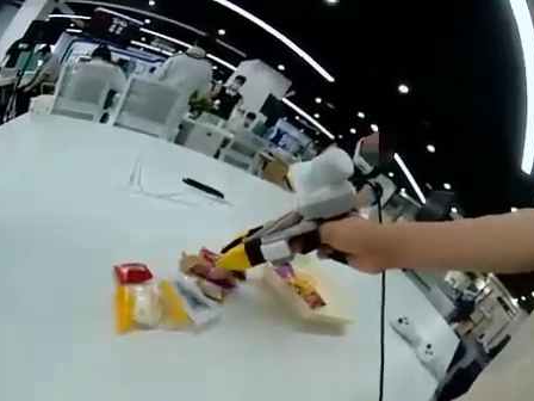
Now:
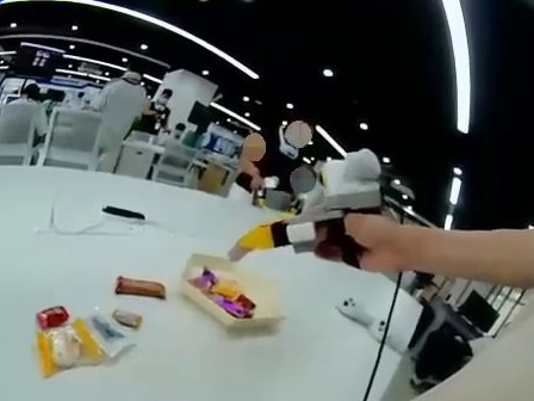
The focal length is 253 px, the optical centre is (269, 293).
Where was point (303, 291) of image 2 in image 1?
[363, 300]
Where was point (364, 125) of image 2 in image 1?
[431, 147]
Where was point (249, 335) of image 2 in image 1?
[320, 332]
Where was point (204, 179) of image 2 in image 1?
[267, 171]
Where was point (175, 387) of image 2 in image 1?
[255, 367]
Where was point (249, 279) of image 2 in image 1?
[321, 278]
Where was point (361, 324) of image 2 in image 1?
[410, 343]
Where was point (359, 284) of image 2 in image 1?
[409, 305]
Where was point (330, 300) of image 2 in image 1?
[387, 314]
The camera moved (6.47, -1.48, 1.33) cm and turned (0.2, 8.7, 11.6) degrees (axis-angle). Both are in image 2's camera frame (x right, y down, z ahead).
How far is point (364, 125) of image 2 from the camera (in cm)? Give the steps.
Same point in image 1: (431, 147)
Lens distortion: too large to triangulate
Estimated depth ≈ 369.9 cm
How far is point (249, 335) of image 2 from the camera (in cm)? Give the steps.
Same point in image 1: (320, 332)
Lens distortion: small
Without the rotation = (320, 332) rotated by (-0.2, -8.7, -11.6) degrees = (288, 325)
Shift in x = 288 - 249 = 39 px
Pixels from centre = 288 - 269 = 19 px
Depth = (focal length * move right - pixels from centre * move ahead) / shift = (253 * 6.47 - 19 * 1.33) / 39 = (1636.91 - 25.27) / 39 = 1611.64 / 39 = 41.3 cm
